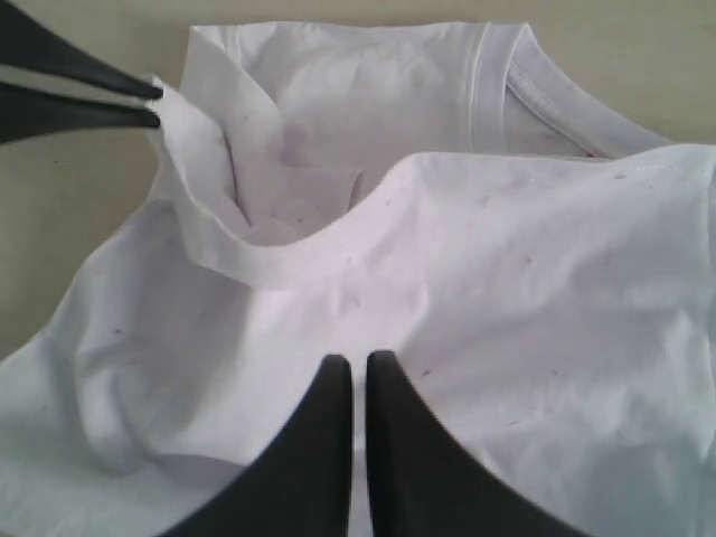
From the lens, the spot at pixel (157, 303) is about 30.0 cm away.
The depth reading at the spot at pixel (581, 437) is 24.6 cm.
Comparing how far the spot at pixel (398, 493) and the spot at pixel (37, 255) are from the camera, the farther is the spot at pixel (37, 255).
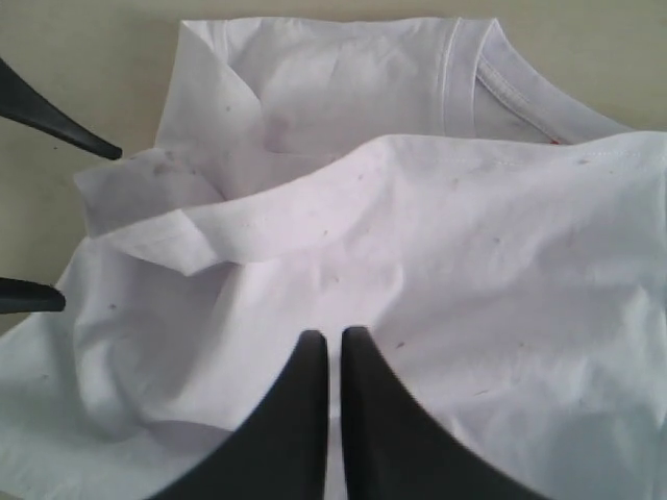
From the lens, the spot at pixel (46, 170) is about 33.6 cm away.
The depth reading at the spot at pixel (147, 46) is 34.2 cm.
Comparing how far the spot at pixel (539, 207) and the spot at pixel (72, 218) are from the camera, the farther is the spot at pixel (72, 218).
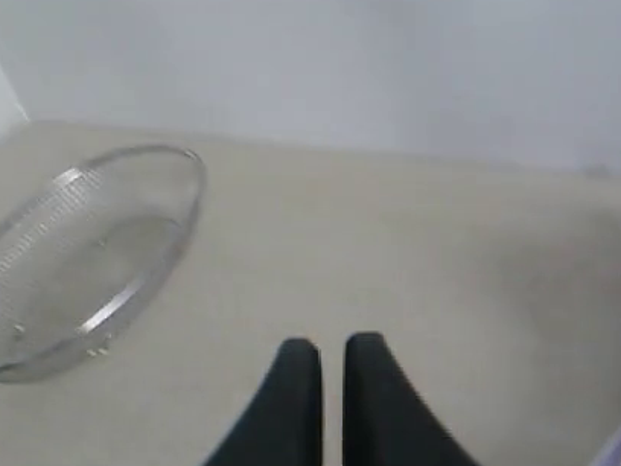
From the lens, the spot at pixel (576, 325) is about 56.5 cm away.
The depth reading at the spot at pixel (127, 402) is 62.3 cm.
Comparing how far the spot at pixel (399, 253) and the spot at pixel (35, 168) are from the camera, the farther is the spot at pixel (35, 168).
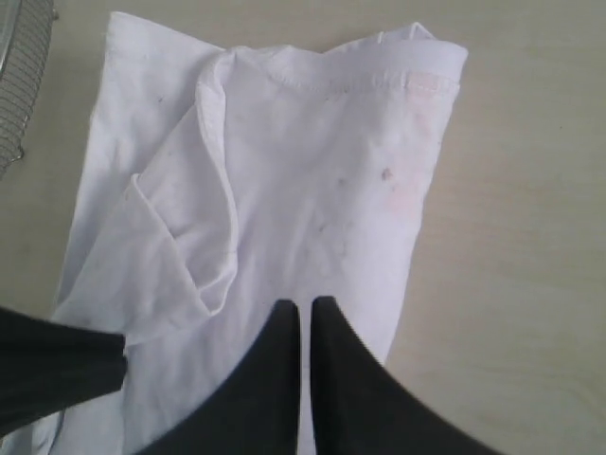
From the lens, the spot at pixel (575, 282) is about 20.3 cm away.
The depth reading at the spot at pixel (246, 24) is 32.1 cm.
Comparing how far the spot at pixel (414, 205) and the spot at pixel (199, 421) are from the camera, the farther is the spot at pixel (414, 205).
